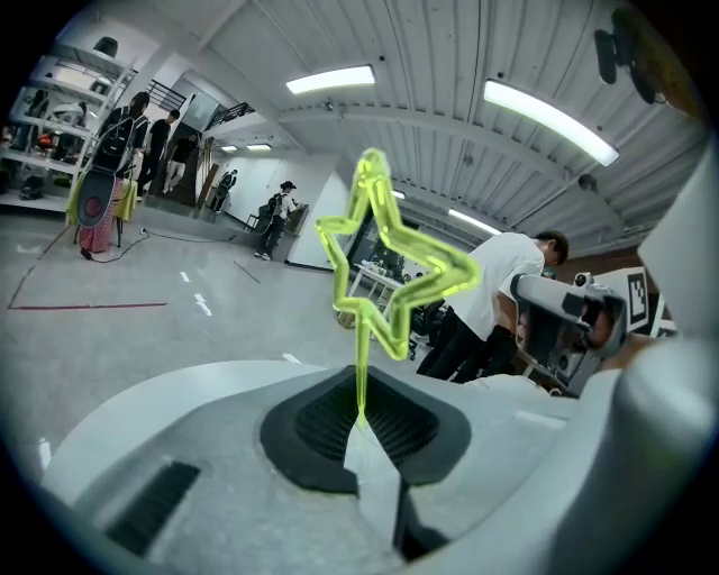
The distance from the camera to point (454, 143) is 1.84 m.
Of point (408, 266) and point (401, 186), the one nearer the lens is point (401, 186).
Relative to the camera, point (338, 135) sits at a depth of 2.80 m.
